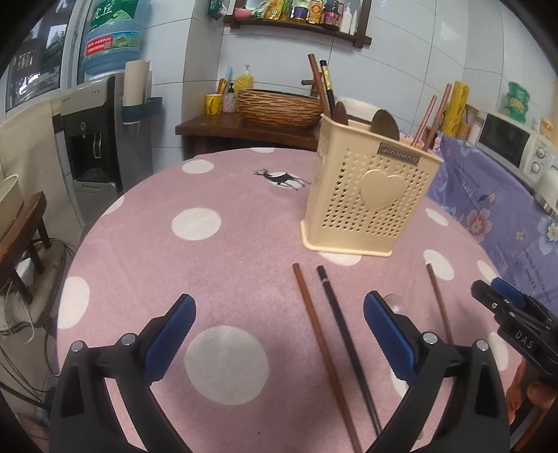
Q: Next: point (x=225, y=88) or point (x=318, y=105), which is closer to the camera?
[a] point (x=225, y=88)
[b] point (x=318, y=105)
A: b
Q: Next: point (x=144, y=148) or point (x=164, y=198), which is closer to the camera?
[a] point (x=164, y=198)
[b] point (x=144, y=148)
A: a
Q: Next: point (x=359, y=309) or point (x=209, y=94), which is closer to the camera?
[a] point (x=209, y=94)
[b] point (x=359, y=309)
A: b
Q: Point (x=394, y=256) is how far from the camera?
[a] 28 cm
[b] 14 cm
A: a
